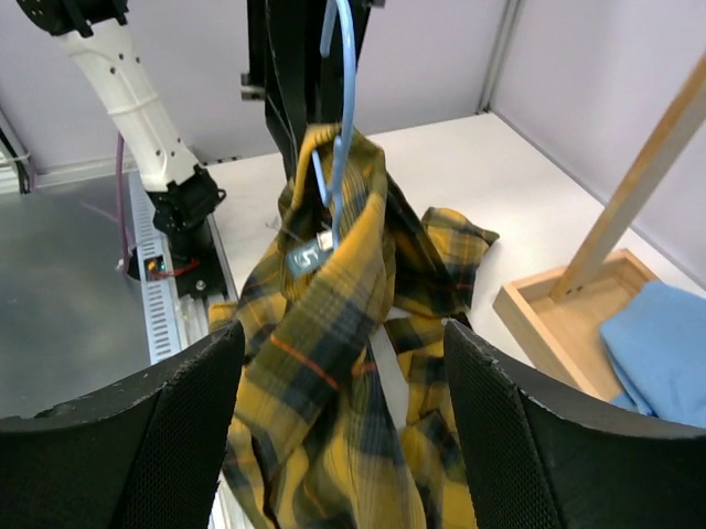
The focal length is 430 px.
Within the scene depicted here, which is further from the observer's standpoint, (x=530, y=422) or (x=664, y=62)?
(x=664, y=62)

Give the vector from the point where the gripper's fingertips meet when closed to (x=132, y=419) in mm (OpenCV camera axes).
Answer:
(-32, 5, -79)

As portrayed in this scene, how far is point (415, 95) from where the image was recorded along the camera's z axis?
3.314ft

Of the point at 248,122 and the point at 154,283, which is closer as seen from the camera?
the point at 154,283

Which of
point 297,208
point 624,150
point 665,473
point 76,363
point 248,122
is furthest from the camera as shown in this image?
point 248,122

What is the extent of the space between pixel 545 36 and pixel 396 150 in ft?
1.267

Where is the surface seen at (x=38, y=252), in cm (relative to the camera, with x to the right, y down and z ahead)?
(-49.4, -2.4, 67.0)

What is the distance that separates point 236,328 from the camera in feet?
0.441

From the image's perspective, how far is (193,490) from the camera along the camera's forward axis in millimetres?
98

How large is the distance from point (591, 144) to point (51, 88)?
994mm

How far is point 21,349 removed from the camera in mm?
557

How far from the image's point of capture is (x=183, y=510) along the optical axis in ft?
0.302

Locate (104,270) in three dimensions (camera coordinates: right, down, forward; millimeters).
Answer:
(-379, 4, 654)

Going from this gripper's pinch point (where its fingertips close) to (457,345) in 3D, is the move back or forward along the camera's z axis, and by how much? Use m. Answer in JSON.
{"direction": "back", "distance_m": 0.020}

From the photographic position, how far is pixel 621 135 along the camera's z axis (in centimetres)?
79.2

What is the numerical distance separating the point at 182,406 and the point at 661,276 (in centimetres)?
83.4

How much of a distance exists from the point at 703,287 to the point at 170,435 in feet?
2.869

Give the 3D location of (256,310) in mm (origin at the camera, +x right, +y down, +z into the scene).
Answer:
(-121, 53, 542)

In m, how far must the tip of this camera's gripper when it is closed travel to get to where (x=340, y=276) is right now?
0.062

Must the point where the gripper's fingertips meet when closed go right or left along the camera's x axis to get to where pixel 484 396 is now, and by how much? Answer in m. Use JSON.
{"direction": "right", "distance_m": 0.035}

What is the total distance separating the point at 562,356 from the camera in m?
0.542

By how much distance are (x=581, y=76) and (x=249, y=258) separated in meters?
0.725

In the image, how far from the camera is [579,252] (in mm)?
586

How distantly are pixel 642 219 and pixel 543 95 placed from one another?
343 millimetres

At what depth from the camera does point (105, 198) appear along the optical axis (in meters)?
0.761

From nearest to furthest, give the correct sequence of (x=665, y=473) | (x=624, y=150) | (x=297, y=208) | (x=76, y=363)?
(x=665, y=473) → (x=297, y=208) → (x=76, y=363) → (x=624, y=150)

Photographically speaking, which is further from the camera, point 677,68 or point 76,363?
point 677,68
